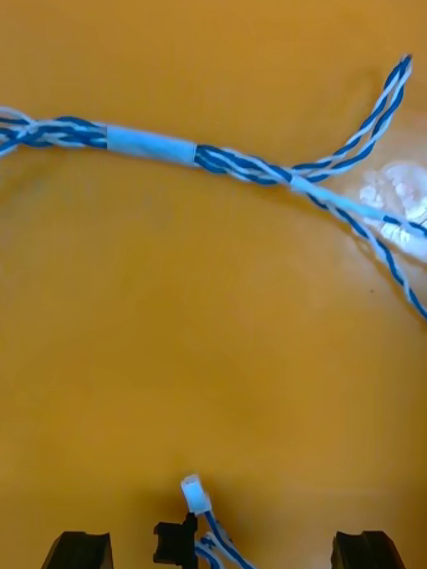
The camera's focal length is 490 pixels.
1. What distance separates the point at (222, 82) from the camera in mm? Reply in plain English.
117 millimeters.
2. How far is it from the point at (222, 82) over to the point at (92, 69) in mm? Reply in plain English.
About 30 millimeters, straight-line.
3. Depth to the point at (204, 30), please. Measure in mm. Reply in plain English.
It's 116 millimeters away.
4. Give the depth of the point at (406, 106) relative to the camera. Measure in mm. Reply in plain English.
Roughly 121 millimeters.
